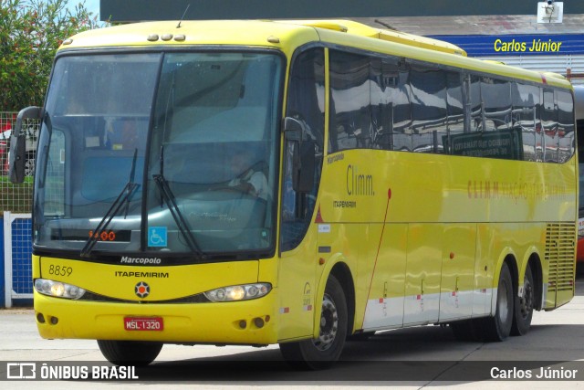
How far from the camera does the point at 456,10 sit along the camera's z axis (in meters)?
35.5

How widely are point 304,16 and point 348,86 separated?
22.5 meters

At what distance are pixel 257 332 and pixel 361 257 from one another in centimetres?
225

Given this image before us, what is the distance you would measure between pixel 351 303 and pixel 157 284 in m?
2.42

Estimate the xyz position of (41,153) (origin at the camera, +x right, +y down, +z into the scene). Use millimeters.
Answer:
(-2375, -389, 12742)

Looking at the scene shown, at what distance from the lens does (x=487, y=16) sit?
3625 cm

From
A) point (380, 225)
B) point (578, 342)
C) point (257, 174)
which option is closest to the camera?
point (257, 174)

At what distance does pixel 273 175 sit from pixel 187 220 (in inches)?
34.1

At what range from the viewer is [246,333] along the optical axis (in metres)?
11.9

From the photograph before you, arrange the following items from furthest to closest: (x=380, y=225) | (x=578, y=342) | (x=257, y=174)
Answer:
(x=578, y=342)
(x=380, y=225)
(x=257, y=174)

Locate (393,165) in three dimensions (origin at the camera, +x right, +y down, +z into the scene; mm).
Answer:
(1105, -317, 14594)

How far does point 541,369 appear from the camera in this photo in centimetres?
1376

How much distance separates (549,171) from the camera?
19938mm

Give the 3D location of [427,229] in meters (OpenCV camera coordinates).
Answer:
(1.56, 0.40, 15.49)

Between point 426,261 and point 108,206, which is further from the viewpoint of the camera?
point 426,261

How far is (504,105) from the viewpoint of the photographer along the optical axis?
18.2m

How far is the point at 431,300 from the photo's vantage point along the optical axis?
15.6 metres

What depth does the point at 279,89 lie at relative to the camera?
481 inches

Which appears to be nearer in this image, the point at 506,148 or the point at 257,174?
the point at 257,174

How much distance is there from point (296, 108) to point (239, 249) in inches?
57.9

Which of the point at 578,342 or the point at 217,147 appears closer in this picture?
the point at 217,147

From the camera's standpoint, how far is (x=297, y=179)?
39.9 ft

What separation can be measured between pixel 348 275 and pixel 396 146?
191cm
